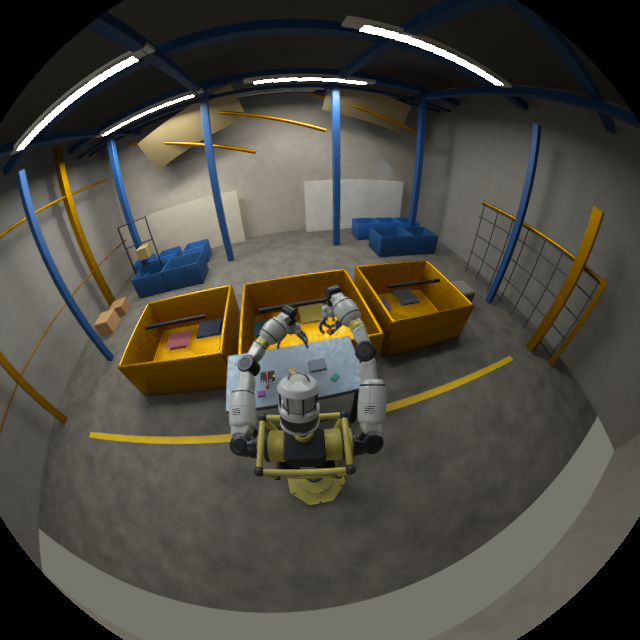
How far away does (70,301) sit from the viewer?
201.0cm

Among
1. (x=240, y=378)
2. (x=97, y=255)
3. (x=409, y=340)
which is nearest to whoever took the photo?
(x=240, y=378)

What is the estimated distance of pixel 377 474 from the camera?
1.908 metres

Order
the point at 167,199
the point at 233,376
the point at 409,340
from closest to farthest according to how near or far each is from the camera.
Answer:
the point at 233,376 → the point at 409,340 → the point at 167,199

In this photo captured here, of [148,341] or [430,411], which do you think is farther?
[148,341]

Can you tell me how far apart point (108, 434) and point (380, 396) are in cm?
374.1

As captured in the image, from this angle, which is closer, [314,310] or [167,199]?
[314,310]

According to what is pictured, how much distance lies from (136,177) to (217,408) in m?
6.947

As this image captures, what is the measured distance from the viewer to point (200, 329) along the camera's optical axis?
11.171 feet

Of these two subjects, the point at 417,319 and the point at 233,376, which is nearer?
the point at 233,376

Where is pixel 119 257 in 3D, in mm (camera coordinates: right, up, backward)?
(-6167, 1923, -4837)

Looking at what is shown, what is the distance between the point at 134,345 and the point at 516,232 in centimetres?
653.7

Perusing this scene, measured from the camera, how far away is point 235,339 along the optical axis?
300.1cm

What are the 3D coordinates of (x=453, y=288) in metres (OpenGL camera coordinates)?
(2.117, 0.500, -3.138)

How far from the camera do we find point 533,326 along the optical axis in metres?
3.327

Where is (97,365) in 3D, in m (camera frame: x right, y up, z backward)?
(-4.398, -0.899, -2.859)

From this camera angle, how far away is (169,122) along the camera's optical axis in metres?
2.922

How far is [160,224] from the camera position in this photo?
17.025 ft

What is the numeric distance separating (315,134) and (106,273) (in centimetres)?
704.7

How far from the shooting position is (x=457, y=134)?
12.513ft

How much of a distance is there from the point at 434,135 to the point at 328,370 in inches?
293.54

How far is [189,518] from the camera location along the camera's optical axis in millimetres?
1441

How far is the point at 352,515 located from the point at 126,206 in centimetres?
697.2
